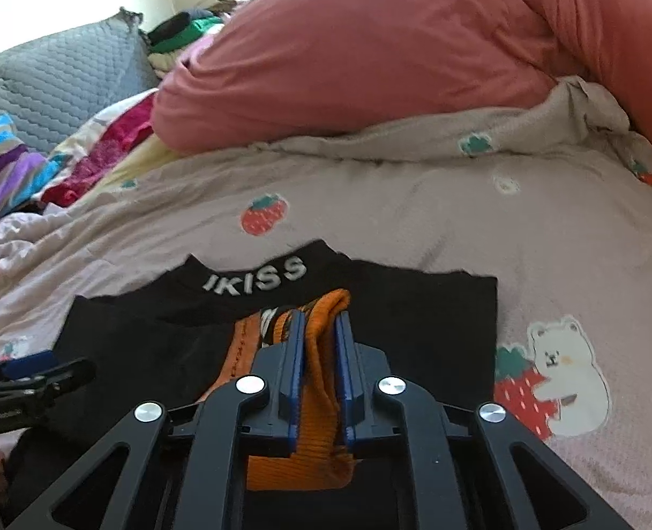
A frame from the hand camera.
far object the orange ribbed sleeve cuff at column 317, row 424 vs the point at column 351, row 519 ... point at column 351, row 519
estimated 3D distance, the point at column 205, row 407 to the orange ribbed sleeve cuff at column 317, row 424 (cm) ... 4.3
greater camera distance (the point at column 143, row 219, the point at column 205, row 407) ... point at column 143, row 219
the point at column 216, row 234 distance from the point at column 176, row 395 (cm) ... 21.0
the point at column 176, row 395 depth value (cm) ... 20.3
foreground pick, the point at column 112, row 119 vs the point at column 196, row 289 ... point at column 196, row 289
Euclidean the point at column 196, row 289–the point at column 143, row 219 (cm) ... 21.0
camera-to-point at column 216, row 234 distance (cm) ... 36.8
